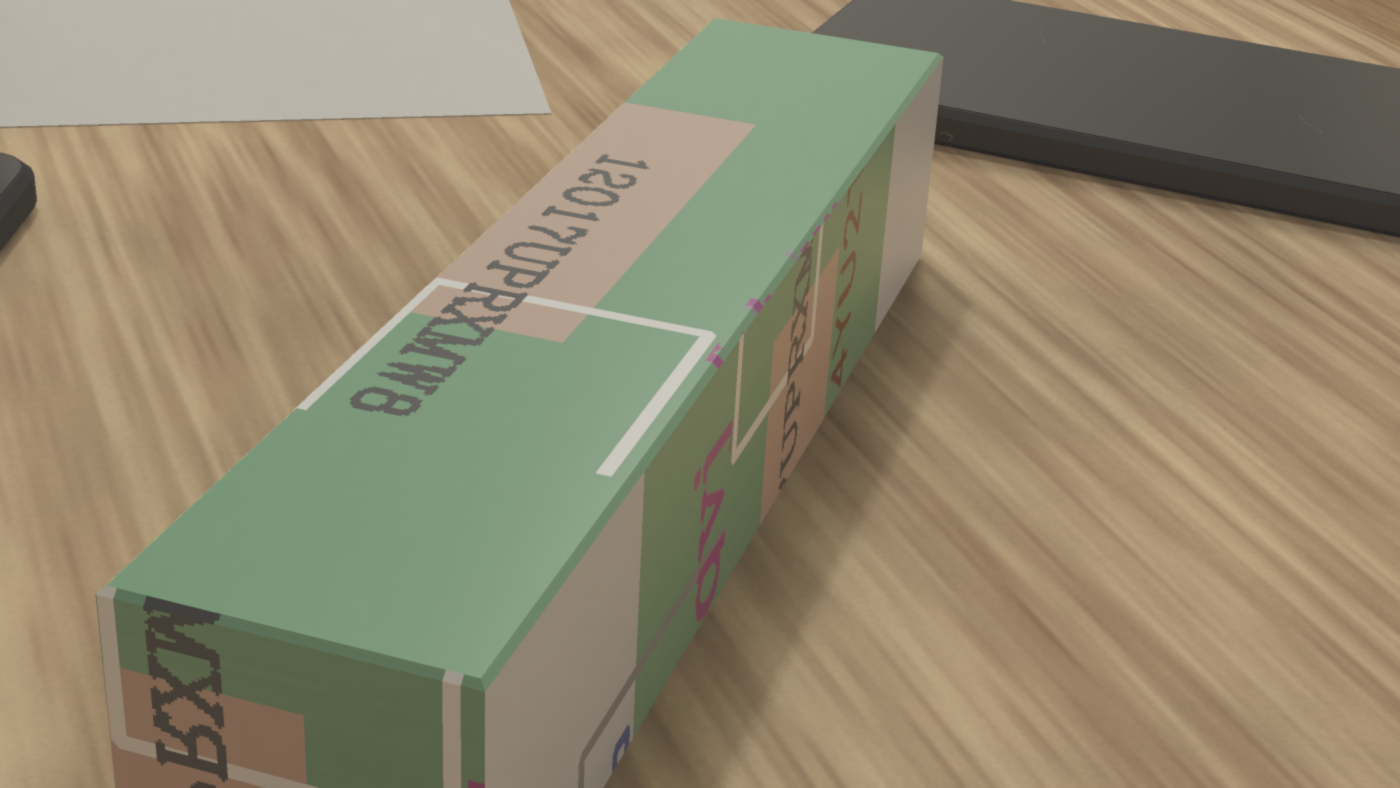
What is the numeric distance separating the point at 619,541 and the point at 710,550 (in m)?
0.04

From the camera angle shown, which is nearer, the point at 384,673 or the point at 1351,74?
the point at 384,673

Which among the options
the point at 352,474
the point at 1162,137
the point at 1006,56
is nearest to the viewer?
the point at 352,474

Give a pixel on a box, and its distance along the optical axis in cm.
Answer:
(539, 448), 23.4 cm

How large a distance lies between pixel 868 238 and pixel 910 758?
101 mm

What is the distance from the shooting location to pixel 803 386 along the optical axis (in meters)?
0.30

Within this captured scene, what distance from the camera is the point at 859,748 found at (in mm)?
251

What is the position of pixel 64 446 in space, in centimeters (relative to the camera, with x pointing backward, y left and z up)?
(-30.3, 9.1, -0.8)

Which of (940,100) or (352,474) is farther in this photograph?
(940,100)

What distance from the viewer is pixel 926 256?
37.6 centimetres

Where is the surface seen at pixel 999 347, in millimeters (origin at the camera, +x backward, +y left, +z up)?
(-346, -49, 8)

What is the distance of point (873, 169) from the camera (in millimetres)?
319

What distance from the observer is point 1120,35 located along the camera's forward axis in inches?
18.25

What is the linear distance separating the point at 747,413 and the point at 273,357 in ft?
0.30

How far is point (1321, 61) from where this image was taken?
45.5 centimetres

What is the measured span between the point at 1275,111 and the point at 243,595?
28.3 centimetres

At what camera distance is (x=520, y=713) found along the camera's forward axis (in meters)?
0.21

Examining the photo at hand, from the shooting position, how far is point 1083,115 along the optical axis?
41.9cm
